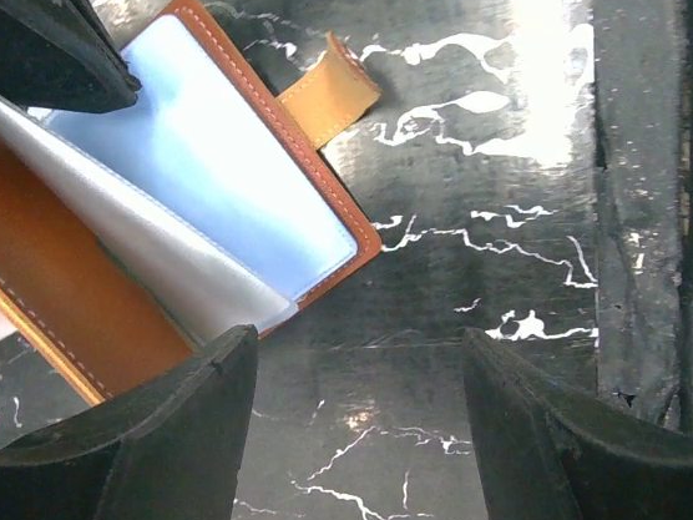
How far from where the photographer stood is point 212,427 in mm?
107

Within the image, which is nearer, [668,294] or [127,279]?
[127,279]

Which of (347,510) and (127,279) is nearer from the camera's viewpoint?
(127,279)

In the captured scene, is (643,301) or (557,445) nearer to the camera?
(557,445)

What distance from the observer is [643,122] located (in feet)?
0.57

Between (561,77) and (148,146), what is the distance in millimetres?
131

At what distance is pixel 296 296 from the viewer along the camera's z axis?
18.1 cm

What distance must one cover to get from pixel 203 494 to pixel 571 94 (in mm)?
155

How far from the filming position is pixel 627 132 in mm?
175

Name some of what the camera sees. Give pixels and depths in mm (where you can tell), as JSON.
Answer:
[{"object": "clear sleeve", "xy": [132, 218]}, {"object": "card holder", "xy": [20, 268], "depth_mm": 121}]

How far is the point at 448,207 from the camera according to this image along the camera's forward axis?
18.4cm

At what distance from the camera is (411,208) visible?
0.19 meters

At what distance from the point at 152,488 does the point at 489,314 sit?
0.449 ft

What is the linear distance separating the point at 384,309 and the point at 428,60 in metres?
0.09

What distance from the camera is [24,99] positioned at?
13.6cm

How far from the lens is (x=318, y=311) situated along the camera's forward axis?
7.79 inches

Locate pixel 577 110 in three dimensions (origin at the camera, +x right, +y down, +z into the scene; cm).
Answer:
(7.4, -4.8, 17.1)

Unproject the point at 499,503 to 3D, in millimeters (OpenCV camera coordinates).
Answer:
(31, 49, 106)
